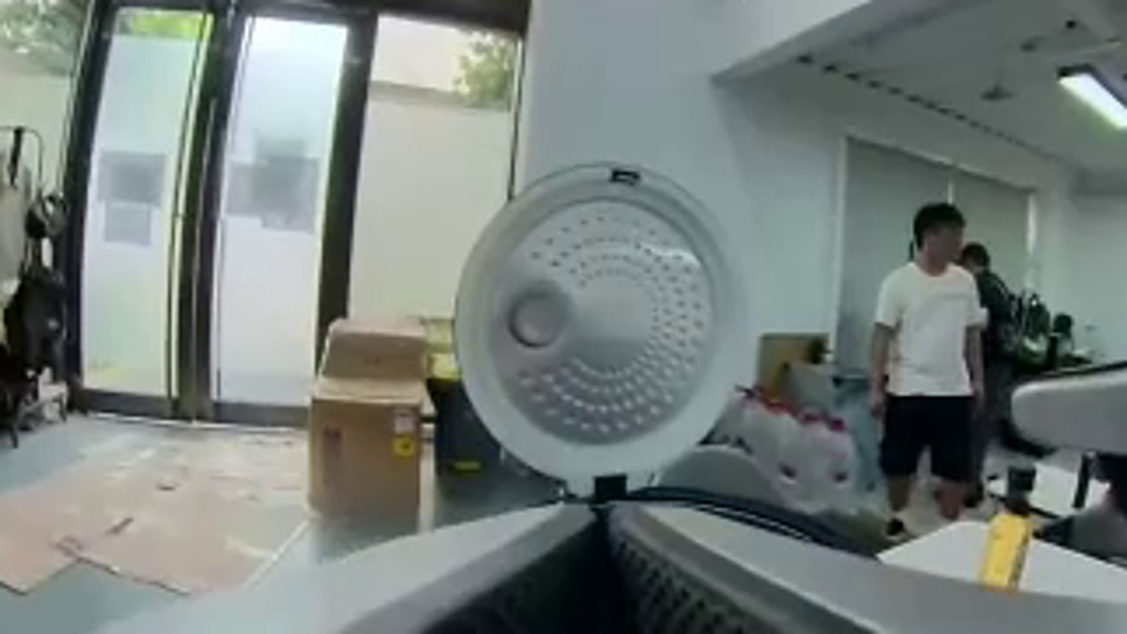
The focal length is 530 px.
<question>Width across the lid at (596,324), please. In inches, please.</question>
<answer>10.8 inches</answer>
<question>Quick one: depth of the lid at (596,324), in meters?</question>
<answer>0.470 meters</answer>
